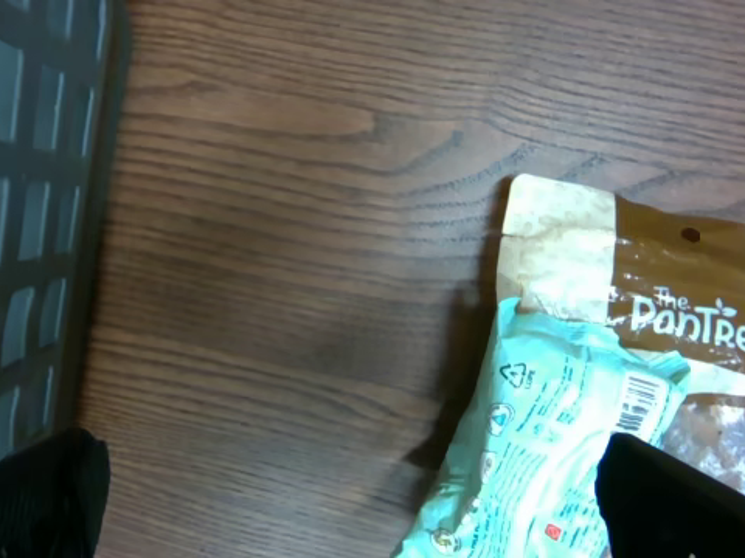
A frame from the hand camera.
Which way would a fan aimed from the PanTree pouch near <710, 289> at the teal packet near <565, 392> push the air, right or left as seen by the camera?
left
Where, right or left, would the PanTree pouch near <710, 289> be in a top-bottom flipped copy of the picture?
right
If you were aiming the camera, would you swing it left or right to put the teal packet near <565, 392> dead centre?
right
